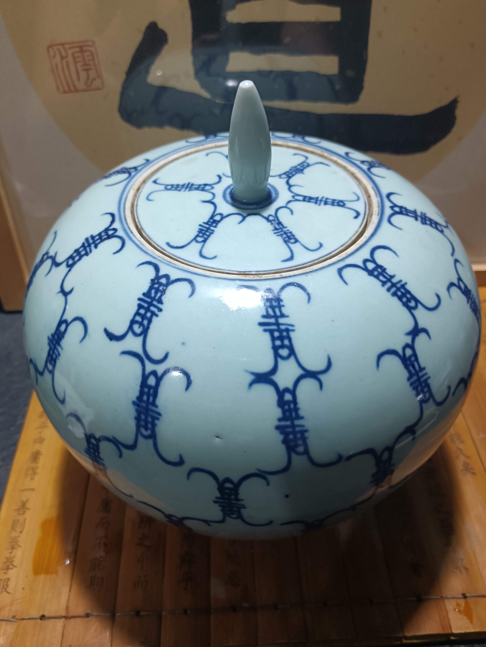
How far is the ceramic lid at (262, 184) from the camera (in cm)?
22.2
